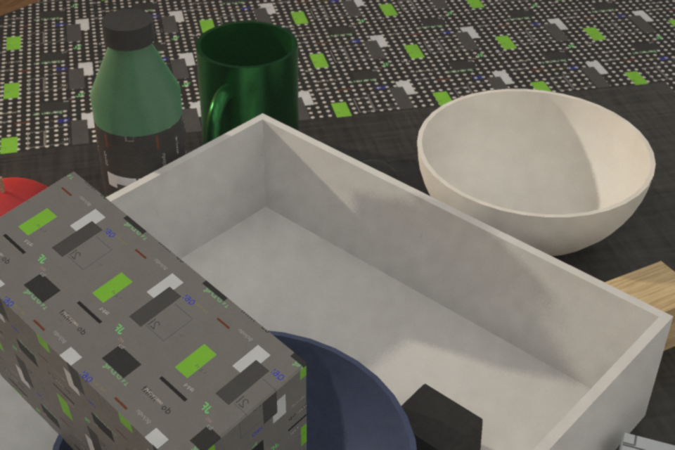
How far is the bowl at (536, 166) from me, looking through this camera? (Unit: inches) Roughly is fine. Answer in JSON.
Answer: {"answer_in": 30}
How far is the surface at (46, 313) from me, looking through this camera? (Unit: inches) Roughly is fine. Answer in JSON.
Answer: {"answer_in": 16}
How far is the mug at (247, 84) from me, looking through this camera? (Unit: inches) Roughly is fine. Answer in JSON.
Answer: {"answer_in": 28}
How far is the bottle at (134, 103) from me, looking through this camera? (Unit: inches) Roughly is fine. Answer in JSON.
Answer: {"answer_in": 24}
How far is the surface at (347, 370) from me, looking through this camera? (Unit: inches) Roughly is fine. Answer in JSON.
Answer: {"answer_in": 21}
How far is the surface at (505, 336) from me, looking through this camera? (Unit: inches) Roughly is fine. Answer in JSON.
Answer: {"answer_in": 24}
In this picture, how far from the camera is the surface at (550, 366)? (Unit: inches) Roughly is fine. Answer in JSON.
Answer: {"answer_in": 24}
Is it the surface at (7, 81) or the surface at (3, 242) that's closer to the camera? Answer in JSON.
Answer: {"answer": "surface at (3, 242)"}
